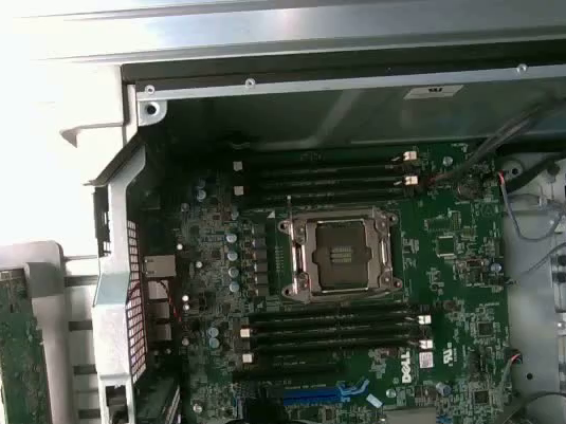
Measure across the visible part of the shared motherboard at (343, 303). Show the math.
Real size ≈ 30.2 cm
Edges: (152, 314), (506, 295)
Apparent size = √((506 − 152)² + (314 − 295)²) = 355 px
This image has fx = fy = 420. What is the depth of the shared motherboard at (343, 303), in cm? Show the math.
Distance = focal length × real size ÷ apparent size = 420 × 30.2 ÷ 355 = 35.7 cm
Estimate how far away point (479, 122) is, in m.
0.31
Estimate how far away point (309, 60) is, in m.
0.21
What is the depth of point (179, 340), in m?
0.35
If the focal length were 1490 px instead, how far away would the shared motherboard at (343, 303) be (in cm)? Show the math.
Distance = focal length × real size ÷ apparent size = 1490 × 30.2 ÷ 355 = 126.8 cm
